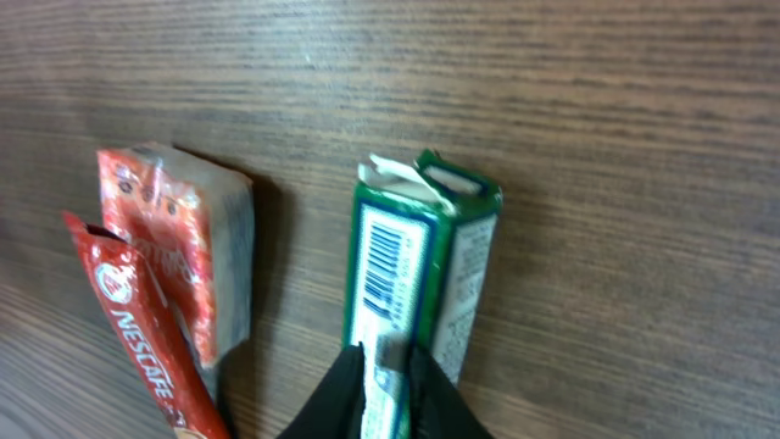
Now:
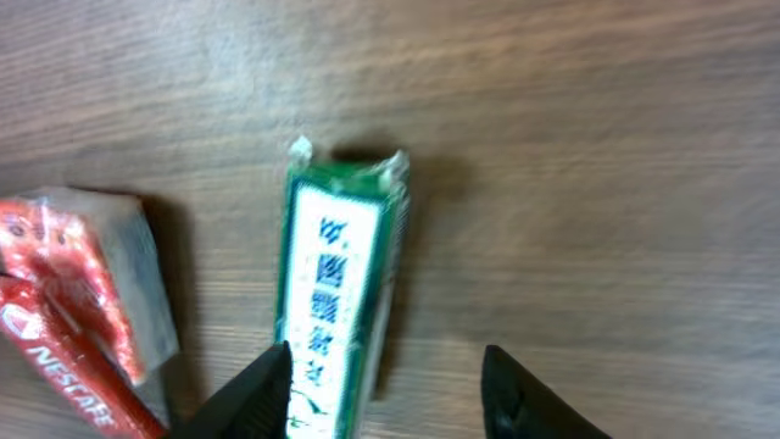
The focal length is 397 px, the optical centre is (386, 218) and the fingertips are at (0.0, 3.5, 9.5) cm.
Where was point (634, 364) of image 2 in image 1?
out of view
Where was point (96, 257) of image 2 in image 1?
[203, 236]
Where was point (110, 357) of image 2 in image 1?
[186, 335]
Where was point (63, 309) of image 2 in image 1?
[155, 278]
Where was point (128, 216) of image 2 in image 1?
[238, 196]
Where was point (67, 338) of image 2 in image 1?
[153, 309]
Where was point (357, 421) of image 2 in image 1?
out of view
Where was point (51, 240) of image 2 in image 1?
[159, 206]
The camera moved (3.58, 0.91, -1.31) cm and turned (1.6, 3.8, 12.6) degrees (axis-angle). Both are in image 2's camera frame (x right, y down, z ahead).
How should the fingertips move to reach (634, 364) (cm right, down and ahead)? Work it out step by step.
Same point in image 1: out of view, so can't triangulate
Depth: about 11.9 cm
Right of the camera = (x - centre x) * depth / focal length = (634 - 386) * 11.9 / 397 = 7.4 cm
Down from the camera = (y - centre y) * depth / focal length = (364 - 218) * 11.9 / 397 = 4.4 cm
Offset = (right, down, depth) - fingertips = (7.4, 4.4, 11.9) - (0.0, 3.5, 9.5) = (7.4, 0.9, 2.4) cm
Is that point where the fingertips would close? no
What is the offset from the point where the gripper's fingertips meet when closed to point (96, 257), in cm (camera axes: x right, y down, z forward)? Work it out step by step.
Same point in image 1: (203, 236)
Lens distortion: small
Without the rotation = (203, 236) rotated by (-1.6, -3.8, -12.6) degrees = (180, 292)
Disparity in x = 180 - 96 = 84 px
Pixels from centre = 180 - 386 = -206 px
Depth = (focal length * move right - pixels from centre * move ahead) / disparity = (397 * 3.58 - (-206) * (-1.31)) / 84 = (1421.26 - 269.86) / 84 = 1151.4 / 84 = 13.7 cm
Right of the camera = (x - centre x) * depth / focal length = (96 - 386) * 13.7 / 397 = -10.0 cm
Down from the camera = (y - centre y) * depth / focal length = (257 - 218) * 13.7 / 397 = 1.3 cm
Offset = (right, down, depth) - fingertips = (-10.0, 1.3, 13.7) - (0.0, 3.5, 9.5) = (-10.0, -2.2, 4.2) cm
Is that point where the fingertips would close? no
